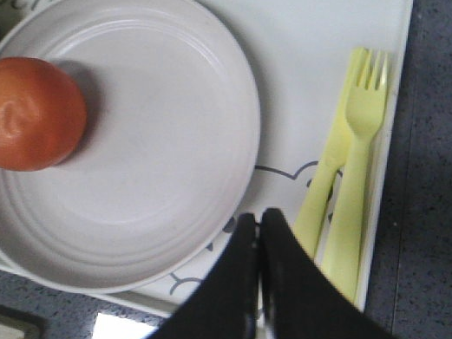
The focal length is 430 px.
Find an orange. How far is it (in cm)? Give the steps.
Position in the image: (30, 113)
Opposite edges: (35, 58), (35, 170)
Size in pixels = 170 − 58 = 112 px
Real size ≈ 6.8 cm
Distance from the camera = focal length × real size ÷ size in pixels = 430 × 6.8 ÷ 112 = 26.1 cm
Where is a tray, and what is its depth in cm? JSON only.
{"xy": [295, 7], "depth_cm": 29.8}
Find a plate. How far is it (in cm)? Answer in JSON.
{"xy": [148, 146], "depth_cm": 28.9}
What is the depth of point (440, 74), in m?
0.28
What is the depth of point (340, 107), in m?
0.28
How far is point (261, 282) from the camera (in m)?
0.09
